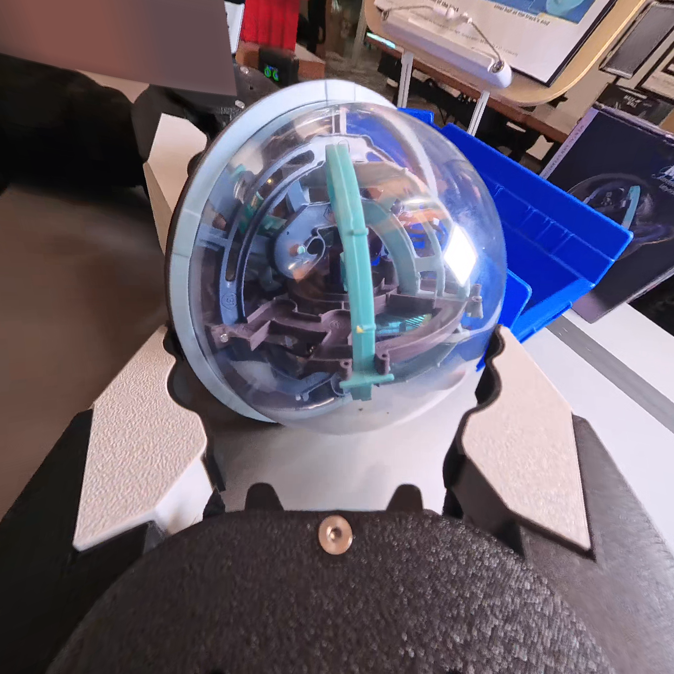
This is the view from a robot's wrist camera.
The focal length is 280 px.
[request] Is the spot at pixel column 286, row 208 nearer to the camera than the dark box at column 619, row 204, or the other way round?
[reply] The spot at pixel column 286, row 208 is nearer.
[request] Is the spot at pixel column 615, row 609 nearer the camera than the spot at pixel column 267, row 216 is? Return a boolean.
[reply] True
[request] how far is the spot at pixel column 596, row 79 from the dark box at column 619, row 204 in real life
[reply] 323.4 cm or so.
[request] Estimate the true distance between the spot at pixel column 615, row 609 and the spot at pixel column 415, row 366.
[reply] Just about 6.9 cm.
